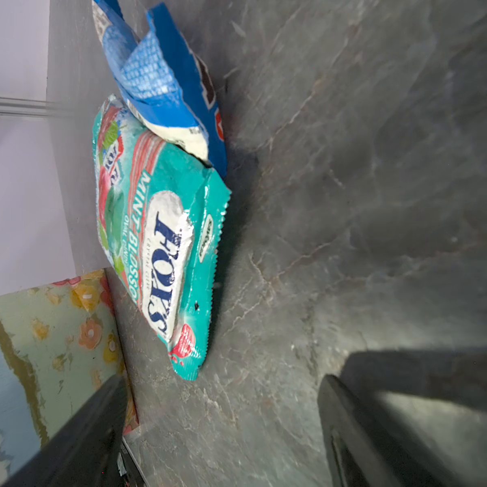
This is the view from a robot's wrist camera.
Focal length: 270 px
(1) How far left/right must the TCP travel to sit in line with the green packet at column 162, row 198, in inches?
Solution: Relative to the jaws, the side-to-side position of the green packet at column 162, row 198 is 1.2 in left.
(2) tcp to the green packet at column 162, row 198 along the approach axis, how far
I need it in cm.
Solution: Looking down the gripper's axis, the fingertips are behind the green packet at column 162, row 198 by 7.2 cm.
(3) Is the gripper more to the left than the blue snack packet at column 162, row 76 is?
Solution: Nope
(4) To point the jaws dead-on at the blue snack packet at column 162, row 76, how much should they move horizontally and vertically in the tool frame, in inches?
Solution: The in-plane displacement from the gripper axis to the blue snack packet at column 162, row 76 amounts to 0.9 in left and 3.6 in up.
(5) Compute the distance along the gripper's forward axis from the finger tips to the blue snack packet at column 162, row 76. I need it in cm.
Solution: The axial distance from the jaws to the blue snack packet at column 162, row 76 is 5.2 cm.
